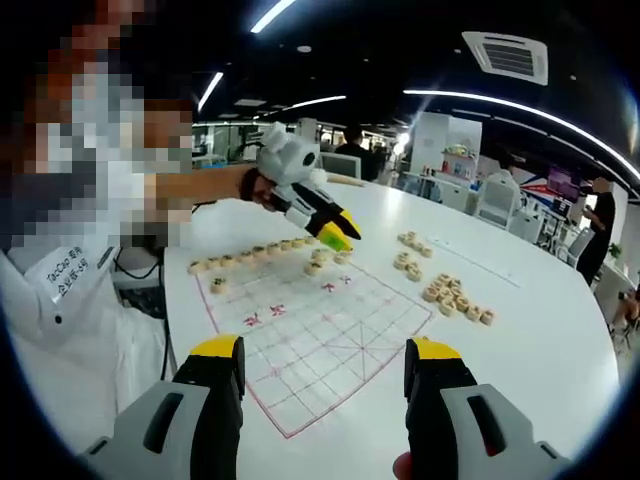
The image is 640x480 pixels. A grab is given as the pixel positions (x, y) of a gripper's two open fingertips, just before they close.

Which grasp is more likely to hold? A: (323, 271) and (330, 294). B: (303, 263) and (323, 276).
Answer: B

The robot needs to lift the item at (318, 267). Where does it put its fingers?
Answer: [[302, 272], [324, 266]]

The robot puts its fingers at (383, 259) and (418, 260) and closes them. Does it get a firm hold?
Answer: Yes

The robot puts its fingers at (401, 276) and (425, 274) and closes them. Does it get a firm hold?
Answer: Yes

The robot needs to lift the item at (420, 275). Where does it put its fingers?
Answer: [[391, 266], [419, 266]]

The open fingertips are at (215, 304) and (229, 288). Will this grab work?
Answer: No

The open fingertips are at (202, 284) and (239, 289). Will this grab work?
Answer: Yes

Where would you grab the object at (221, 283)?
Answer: [[208, 286], [232, 289]]

